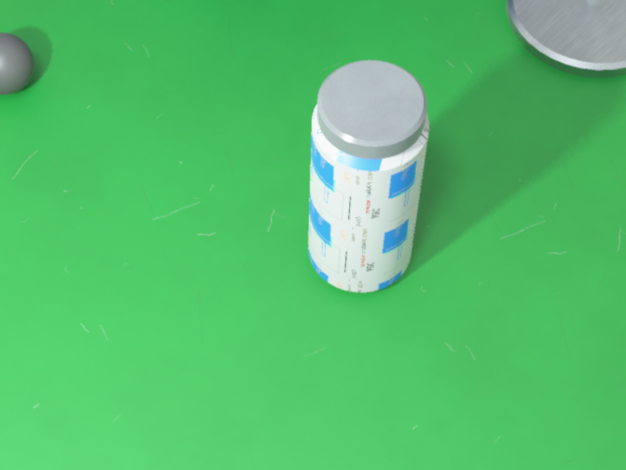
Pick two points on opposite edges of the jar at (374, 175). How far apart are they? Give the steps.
Physical size ≈ 6.1 cm
Edges: (310, 173), (421, 178)
Apparent size = √((421 - 310)² + (178 - 173)²) = 111 px
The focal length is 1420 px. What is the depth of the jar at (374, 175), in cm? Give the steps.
Distance = focal length × physical size / apparent size = 1420 × 6.1 / 111 = 78.0 cm
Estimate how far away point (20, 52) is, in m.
0.90
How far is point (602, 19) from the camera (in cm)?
95.3
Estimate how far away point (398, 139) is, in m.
0.73
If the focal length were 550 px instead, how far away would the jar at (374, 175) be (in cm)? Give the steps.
Distance = focal length × physical size / apparent size = 550 × 6.1 / 111 = 30.2 cm
